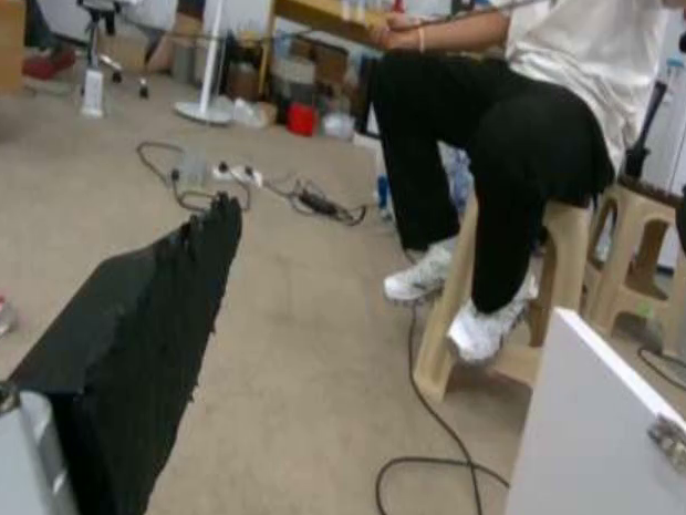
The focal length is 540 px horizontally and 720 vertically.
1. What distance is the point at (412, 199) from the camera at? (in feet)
4.5 feet.
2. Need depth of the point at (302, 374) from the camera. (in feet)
4.2 feet.
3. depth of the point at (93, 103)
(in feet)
9.1 feet.
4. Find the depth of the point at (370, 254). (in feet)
6.8 feet.
